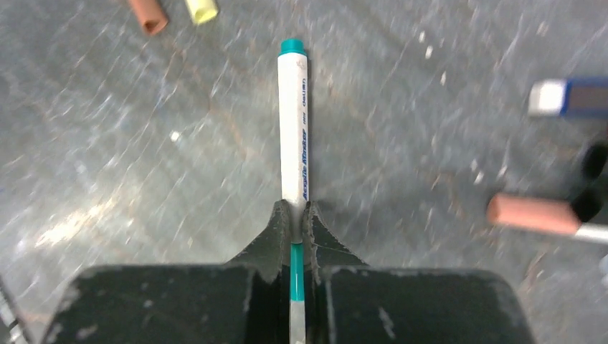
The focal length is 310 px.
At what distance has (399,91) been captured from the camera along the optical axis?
5.58 inches

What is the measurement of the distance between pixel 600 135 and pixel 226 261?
182 mm

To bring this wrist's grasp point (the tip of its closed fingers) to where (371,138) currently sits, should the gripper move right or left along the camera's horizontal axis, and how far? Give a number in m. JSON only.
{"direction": "right", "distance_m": 0.034}

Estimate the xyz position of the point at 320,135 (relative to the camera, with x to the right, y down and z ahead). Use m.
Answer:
(0.009, -0.018, 0.151)

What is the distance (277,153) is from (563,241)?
13.5cm

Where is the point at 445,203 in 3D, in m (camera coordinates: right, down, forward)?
(0.066, 0.014, 0.143)

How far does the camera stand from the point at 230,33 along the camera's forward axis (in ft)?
0.504

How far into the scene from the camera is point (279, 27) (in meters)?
0.149

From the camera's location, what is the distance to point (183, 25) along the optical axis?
0.518 ft

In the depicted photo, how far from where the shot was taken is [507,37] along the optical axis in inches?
5.15

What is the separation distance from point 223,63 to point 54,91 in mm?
106

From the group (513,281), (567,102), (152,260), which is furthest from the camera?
(152,260)

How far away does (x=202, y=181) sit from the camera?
166 mm

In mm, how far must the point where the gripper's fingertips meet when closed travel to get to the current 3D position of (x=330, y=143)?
34

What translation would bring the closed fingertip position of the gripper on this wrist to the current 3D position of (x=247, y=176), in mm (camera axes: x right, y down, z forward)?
(-27, -15, 11)

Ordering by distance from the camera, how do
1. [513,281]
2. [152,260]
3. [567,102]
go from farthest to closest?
[152,260]
[513,281]
[567,102]

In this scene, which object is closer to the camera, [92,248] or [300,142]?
[300,142]

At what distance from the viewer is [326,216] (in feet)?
0.509

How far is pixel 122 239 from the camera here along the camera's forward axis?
180 millimetres

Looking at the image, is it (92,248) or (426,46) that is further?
(92,248)

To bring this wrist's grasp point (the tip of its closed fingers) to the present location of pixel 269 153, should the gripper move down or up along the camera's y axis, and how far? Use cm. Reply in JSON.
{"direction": "up", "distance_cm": 2.7}

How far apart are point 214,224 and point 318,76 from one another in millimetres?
95

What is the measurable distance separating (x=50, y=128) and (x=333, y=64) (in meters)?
0.169

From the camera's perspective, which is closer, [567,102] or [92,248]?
[567,102]

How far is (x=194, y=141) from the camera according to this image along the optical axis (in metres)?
0.164

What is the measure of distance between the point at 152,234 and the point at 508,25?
0.204 meters

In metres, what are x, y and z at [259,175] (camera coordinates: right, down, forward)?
(-0.022, 0.001, 0.159)
